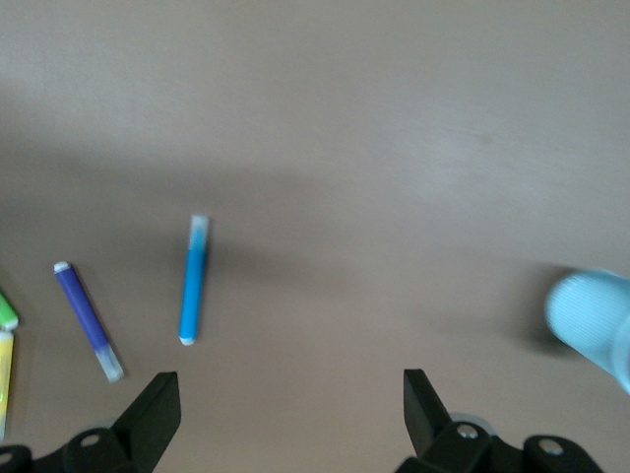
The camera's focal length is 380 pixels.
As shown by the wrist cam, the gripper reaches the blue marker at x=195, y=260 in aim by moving up.
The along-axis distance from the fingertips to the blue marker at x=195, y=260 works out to 21.2 cm.
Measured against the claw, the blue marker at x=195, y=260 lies left.
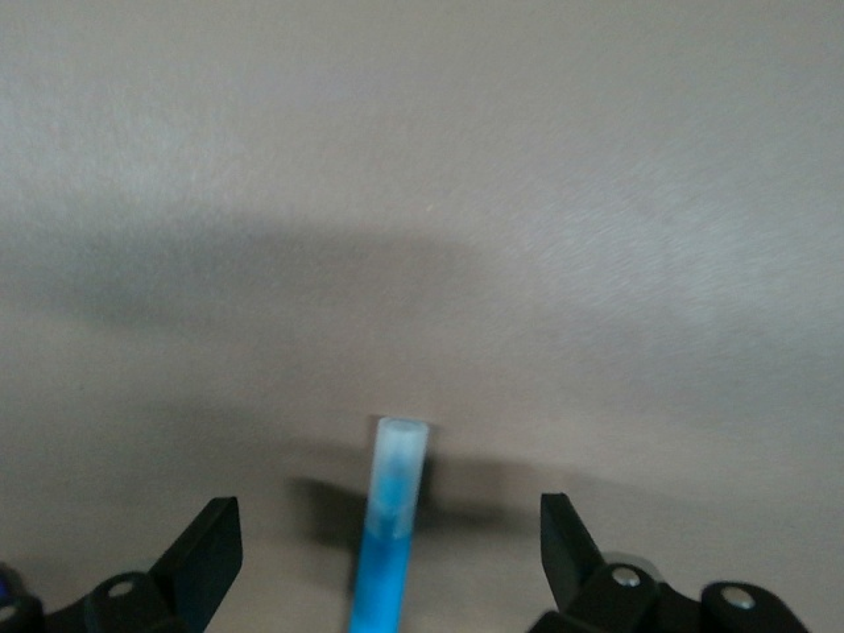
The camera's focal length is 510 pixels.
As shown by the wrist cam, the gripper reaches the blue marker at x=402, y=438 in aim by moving up.
